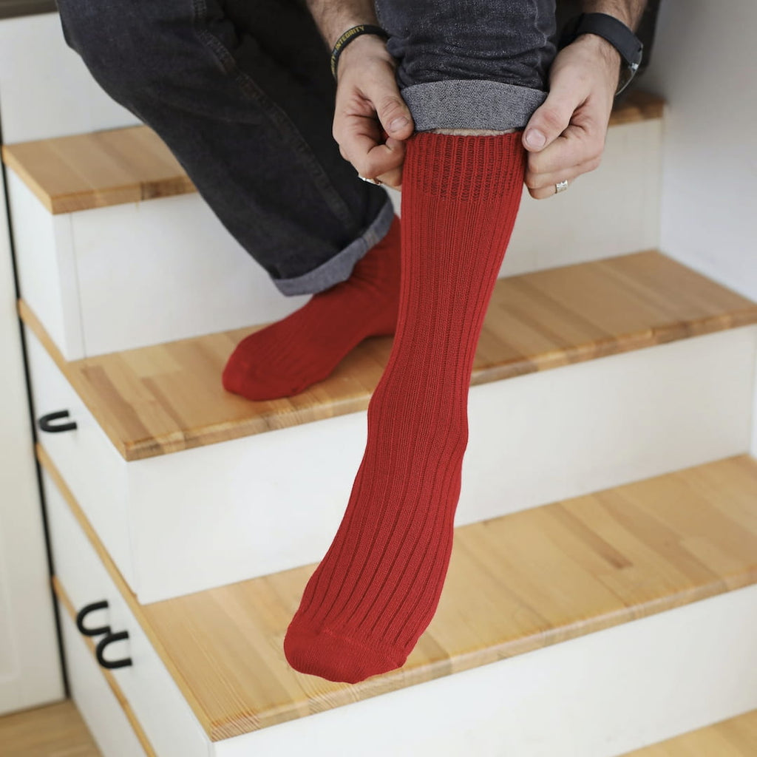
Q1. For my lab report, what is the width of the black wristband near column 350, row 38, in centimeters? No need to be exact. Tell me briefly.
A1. Close to 1 cm.

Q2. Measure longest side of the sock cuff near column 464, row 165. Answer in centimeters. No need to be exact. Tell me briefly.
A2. close to 10 cm

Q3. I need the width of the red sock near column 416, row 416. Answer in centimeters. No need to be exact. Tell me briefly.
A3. Around 8 cm across.

